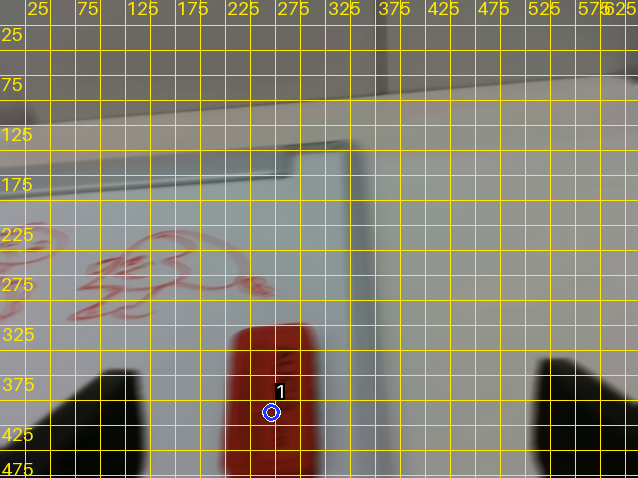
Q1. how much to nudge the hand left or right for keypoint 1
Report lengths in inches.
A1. Left 1.3 inches

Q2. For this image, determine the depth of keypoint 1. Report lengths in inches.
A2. 14.9 inches

